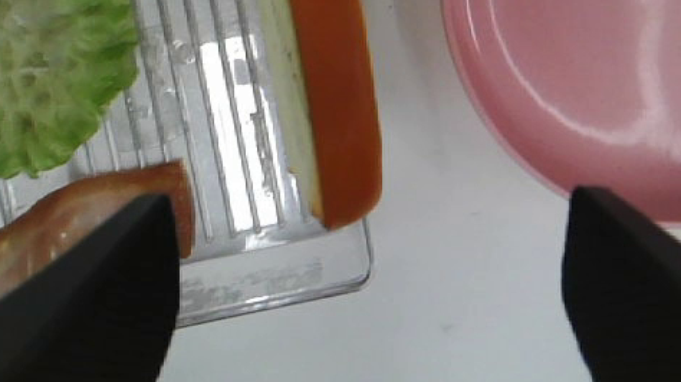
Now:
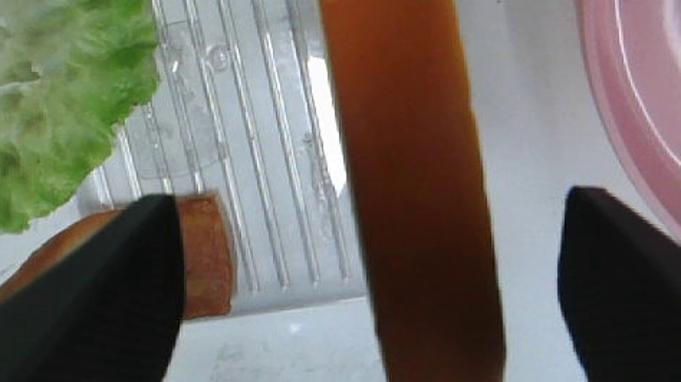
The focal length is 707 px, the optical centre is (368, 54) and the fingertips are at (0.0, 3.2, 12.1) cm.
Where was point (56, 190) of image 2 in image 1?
[57, 153]
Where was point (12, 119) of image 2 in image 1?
[28, 94]
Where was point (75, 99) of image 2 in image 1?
[73, 85]
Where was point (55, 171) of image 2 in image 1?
[56, 138]
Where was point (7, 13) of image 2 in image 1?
[27, 16]
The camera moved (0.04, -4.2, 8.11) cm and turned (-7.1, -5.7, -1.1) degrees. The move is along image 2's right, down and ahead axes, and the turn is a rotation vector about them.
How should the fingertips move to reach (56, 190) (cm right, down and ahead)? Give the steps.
Match in image 1: (57, 153)
Lens distortion: small
Corrected for the turn = (57, 153) rotated by (7.1, 5.7, 1.1) degrees = (139, 58)
Shift in y = 58 - 190 = -132 px
Pixels from centre = 58 - 54 = 4 px
Depth = (focal length · move down - pixels from centre · move ahead) / shift = (707 · (-4.2) - 4 · 8.11) / (-132) = (-2969.4 - 32.44) / (-132) = -3001.84 / (-132) = 22.7 cm
Right of the camera = (x - centre x) · depth / focal length = (56 - 368) · 22.7 / 707 = -10.0 cm
Down from the camera = (y - centre y) · depth / focal length = (190 - 54) · 22.7 / 707 = 4.4 cm
Offset = (right, down, depth) - fingertips = (-10.0, 4.4, 22.7) - (0.0, 3.2, 12.1) = (-10.0, 1.2, 10.6) cm
Between the fingers? no
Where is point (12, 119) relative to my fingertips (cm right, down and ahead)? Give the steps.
Match in image 1: (28, 94)
Lens distortion: small
Corrected for the turn = (28, 94) rotated by (7.1, 5.7, 1.1) degrees = (111, 1)
Shift in y = 1 - 119 = -118 px
Pixels from centre = 1 - 54 = -53 px
Depth = (focal length · move down - pixels from centre · move ahead) / shift = (707 · (-4.2) - (-53) · 8.11) / (-118) = (-2969.4 - (-429.83)) / (-118) = -2539.57 / (-118) = 21.5 cm
Right of the camera = (x - centre x) · depth / focal length = (12 - 368) · 21.5 / 707 = -10.8 cm
Down from the camera = (y - centre y) · depth / focal length = (119 - 54) · 21.5 / 707 = 2.0 cm
Offset = (right, down, depth) - fingertips = (-10.8, 2.0, 21.5) - (0.0, 3.2, 12.1) = (-10.8, -1.2, 9.4) cm
Between the fingers? no
